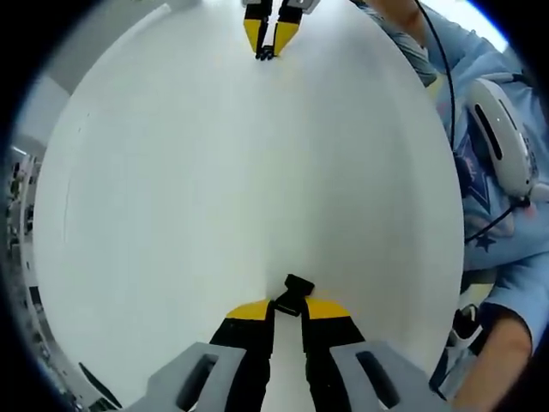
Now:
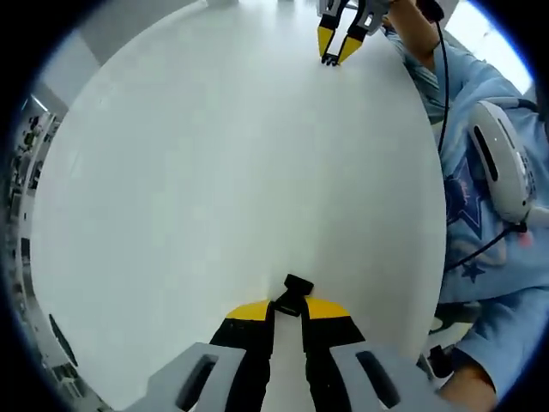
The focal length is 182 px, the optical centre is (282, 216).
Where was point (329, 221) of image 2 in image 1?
[368, 226]
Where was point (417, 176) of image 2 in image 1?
[432, 163]
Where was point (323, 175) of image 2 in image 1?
[355, 180]
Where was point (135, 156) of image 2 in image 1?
[136, 189]
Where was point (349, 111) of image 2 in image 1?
[362, 104]
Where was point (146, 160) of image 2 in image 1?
[151, 192]
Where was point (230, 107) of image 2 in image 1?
[236, 115]
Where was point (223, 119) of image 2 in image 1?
[232, 131]
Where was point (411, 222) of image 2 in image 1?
[433, 210]
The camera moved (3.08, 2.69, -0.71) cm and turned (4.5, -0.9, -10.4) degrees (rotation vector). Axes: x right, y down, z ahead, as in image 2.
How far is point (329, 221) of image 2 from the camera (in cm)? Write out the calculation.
Match in image 1: (368, 226)
Lens distortion: too large to triangulate
Estimated depth ~ 14.0 cm
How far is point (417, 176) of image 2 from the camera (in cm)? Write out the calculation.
Match in image 1: (432, 163)
Lens distortion: too large to triangulate
Estimated depth ~ 15.1 cm
